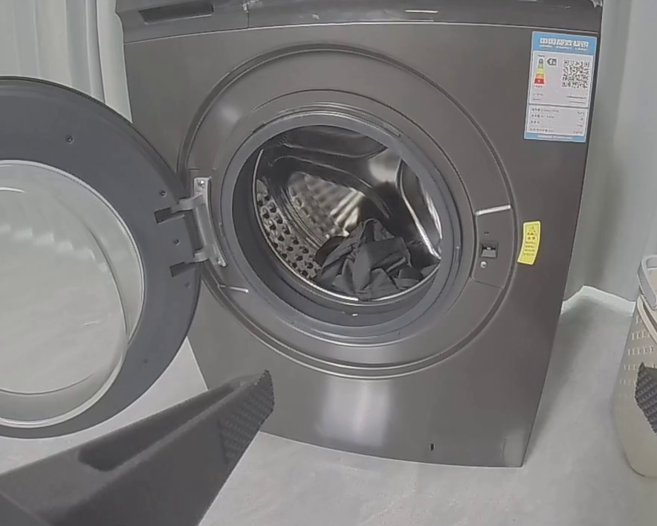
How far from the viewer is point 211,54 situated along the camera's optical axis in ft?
1.393

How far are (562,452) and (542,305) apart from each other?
1.357 feet

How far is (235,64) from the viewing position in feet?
1.378

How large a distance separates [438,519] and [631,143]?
0.962m

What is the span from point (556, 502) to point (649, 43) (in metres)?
1.032

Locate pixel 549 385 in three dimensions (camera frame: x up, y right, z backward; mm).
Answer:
(-299, 474, -772)

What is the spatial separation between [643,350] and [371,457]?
53.0 centimetres

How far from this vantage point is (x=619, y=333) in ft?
2.773

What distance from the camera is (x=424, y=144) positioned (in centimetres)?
39.5

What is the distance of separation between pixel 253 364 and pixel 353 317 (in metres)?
0.207

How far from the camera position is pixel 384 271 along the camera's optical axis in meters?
0.609

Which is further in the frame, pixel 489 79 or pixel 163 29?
pixel 163 29

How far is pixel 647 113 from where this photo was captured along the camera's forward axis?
68.2 centimetres

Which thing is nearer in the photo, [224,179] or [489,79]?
[489,79]

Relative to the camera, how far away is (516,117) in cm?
33.3

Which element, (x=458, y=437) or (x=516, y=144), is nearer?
(x=516, y=144)

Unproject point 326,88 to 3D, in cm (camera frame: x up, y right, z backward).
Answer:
(18.9, -0.9, -40.4)

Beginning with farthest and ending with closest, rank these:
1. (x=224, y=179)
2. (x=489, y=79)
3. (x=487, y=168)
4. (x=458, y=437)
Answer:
(x=458, y=437)
(x=224, y=179)
(x=487, y=168)
(x=489, y=79)

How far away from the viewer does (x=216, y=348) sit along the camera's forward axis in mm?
692

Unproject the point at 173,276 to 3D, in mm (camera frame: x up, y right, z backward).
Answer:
(-22, -211, -538)

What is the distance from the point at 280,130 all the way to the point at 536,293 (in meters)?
0.365

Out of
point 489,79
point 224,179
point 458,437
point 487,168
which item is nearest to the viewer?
point 489,79

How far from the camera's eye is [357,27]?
34.6 centimetres
